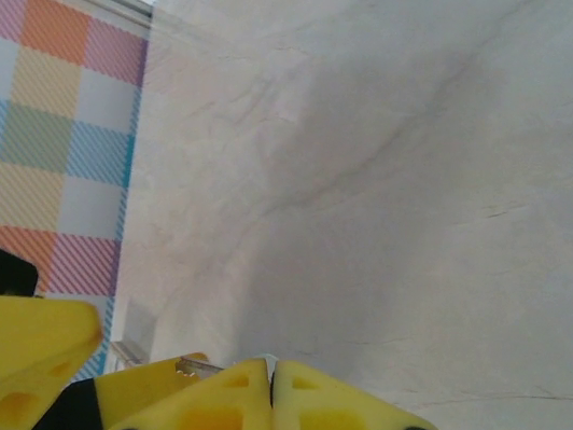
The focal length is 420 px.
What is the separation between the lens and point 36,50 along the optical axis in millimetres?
603

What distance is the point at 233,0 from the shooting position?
0.45m

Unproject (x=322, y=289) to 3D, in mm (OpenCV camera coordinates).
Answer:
(24, 49, 281)

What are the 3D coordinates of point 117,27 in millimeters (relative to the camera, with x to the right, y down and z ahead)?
(-279, -310, 688)

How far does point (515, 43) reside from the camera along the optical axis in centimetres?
21.2

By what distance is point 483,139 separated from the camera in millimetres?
216

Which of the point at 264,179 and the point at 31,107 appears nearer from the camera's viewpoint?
the point at 264,179

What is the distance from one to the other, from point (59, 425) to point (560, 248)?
0.23 metres

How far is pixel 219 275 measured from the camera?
0.38 metres

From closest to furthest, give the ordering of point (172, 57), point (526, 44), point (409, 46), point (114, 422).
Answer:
1. point (114, 422)
2. point (526, 44)
3. point (409, 46)
4. point (172, 57)

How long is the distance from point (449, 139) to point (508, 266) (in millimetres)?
73

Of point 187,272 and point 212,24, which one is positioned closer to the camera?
point 187,272

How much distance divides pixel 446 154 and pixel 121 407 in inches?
7.94

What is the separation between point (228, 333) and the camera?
354 millimetres

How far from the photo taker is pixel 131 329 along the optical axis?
51.1cm

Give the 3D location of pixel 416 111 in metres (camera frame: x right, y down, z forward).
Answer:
(0.074, -0.059, 0.248)

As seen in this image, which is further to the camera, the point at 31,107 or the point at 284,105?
the point at 31,107

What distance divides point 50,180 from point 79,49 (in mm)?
214

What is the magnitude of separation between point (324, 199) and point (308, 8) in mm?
164

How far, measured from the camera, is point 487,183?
0.689 ft

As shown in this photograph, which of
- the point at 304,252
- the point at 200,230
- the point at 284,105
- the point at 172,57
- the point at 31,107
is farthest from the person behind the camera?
the point at 31,107

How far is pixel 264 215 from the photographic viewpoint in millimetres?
342

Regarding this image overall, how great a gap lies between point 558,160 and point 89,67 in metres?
0.66
